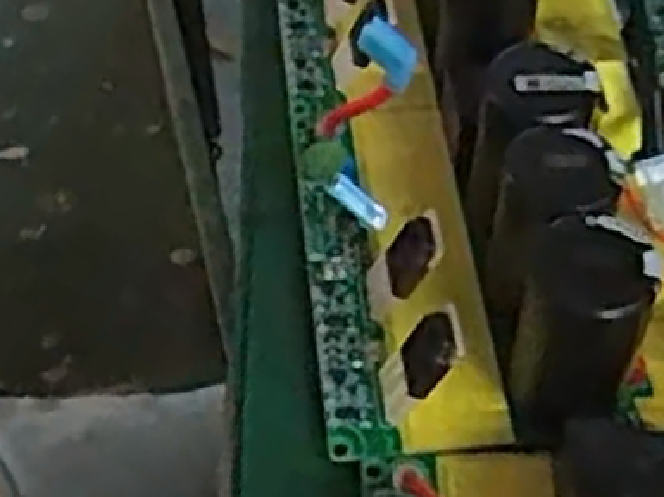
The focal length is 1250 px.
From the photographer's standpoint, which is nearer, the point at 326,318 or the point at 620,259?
the point at 620,259

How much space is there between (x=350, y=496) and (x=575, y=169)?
3.76 inches

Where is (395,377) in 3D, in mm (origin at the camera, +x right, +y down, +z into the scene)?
(16, 33, 318)

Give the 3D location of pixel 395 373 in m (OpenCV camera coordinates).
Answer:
(0.016, 0.032, 0.318)

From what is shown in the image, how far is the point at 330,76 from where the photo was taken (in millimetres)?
392

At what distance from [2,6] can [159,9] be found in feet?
0.448

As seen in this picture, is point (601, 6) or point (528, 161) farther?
point (601, 6)

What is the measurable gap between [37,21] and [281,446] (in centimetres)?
78.4

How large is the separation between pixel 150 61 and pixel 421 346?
2.447ft

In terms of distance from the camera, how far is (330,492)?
0.307 metres

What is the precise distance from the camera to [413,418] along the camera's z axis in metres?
0.313

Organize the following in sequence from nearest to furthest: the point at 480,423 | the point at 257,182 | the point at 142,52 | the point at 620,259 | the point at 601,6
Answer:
1. the point at 620,259
2. the point at 480,423
3. the point at 257,182
4. the point at 601,6
5. the point at 142,52

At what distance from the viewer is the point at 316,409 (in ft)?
1.052

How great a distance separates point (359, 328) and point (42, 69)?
29.31 inches

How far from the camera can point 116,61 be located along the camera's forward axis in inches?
39.95

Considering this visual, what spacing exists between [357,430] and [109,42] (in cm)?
76.6

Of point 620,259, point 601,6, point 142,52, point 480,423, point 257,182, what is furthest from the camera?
point 142,52

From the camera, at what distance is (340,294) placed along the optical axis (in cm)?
33.8

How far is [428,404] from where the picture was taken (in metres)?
0.315

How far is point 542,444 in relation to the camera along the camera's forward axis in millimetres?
307

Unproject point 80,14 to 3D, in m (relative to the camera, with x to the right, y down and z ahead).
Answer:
(-0.208, -0.194, 1.037)

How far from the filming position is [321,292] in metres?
0.340

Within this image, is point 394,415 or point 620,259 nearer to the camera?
point 620,259
